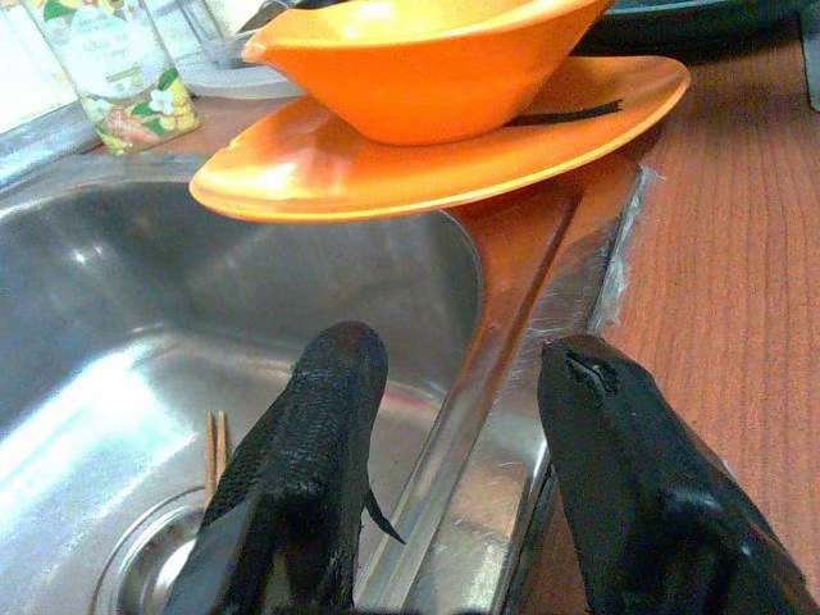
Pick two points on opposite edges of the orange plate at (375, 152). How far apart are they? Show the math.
Physical size ≈ 20.2 cm
Edges: (193, 180), (670, 109)
Apparent size = √((670 − 193)² + (180 − 109)²) = 482 px
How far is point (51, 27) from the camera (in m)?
0.349
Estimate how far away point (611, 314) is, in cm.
15.7
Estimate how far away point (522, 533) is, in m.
0.109
